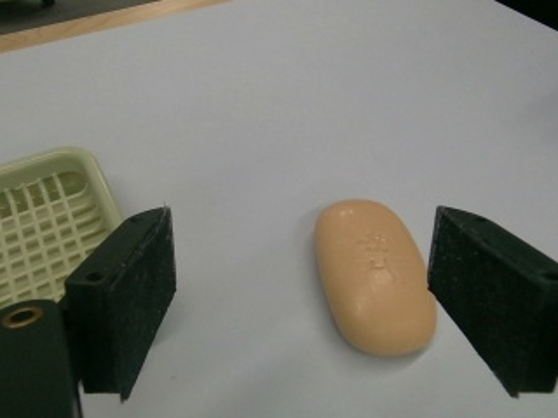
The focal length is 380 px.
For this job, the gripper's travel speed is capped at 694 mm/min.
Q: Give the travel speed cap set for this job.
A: 694 mm/min
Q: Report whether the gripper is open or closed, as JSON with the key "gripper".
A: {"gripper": "open"}
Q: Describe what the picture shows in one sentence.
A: A smooth, peach-coloured, rounded oblong object lies on a pale grey-white tabletop between two black gripper jaws, with part of a pale green lattice basket at the left edge.
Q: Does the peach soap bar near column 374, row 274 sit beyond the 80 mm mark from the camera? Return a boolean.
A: True
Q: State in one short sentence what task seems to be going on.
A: The gripper seems to be about to pick up the peach-coloured oblong object, perhaps to put it in the basket.
